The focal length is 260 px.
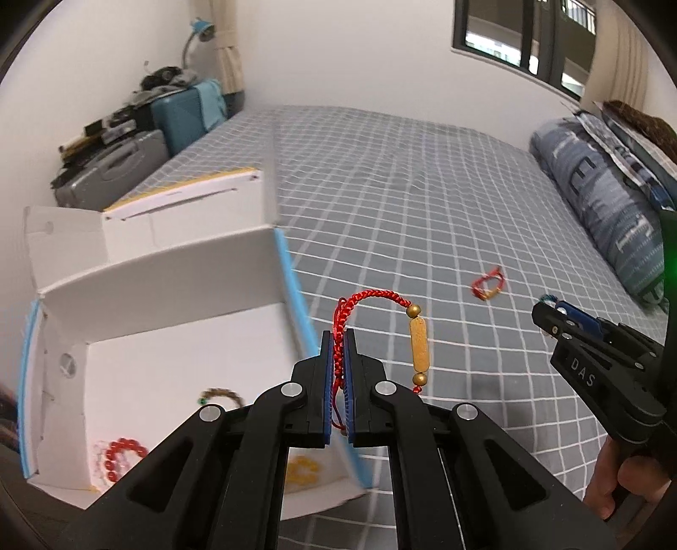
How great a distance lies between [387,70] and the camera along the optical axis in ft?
2.751

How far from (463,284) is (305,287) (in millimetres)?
242

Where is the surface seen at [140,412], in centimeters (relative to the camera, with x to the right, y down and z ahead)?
(-22.7, 15.6, 20.7)

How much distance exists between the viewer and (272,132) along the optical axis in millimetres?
851

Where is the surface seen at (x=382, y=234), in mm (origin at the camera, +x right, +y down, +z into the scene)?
(82, -78, 460)

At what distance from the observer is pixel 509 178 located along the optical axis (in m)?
0.730

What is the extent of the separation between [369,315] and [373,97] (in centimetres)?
105.6

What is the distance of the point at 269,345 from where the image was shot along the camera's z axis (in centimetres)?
28.5

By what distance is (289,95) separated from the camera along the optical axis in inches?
39.65

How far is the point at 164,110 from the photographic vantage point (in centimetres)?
66.9

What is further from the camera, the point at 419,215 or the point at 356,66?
the point at 356,66

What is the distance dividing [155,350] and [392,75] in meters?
1.221

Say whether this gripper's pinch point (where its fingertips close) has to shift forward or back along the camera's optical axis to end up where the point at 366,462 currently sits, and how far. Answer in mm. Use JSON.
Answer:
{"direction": "forward", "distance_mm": 75}

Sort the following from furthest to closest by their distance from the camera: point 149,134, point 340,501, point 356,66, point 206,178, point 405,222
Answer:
1. point 356,66
2. point 149,134
3. point 405,222
4. point 206,178
5. point 340,501

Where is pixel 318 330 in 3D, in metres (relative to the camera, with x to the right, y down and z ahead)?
(-0.022, 0.063, 0.306)

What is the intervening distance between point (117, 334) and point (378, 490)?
1.209 ft

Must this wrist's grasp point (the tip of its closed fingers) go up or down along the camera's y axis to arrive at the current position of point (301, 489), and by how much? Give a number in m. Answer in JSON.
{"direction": "down", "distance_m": 0.166}

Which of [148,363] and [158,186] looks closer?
[148,363]

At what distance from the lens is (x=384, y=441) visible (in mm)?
64

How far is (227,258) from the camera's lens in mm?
245

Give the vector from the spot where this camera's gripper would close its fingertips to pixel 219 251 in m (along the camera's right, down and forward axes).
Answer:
(-0.114, -0.060, 0.105)

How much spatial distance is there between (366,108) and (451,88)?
0.403 m

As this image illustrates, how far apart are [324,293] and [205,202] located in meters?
0.277

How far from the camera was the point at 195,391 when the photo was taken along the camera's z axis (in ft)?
0.779

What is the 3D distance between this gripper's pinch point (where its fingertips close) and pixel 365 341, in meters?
0.178

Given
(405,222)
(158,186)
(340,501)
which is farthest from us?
(158,186)

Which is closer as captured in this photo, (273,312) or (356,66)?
(273,312)
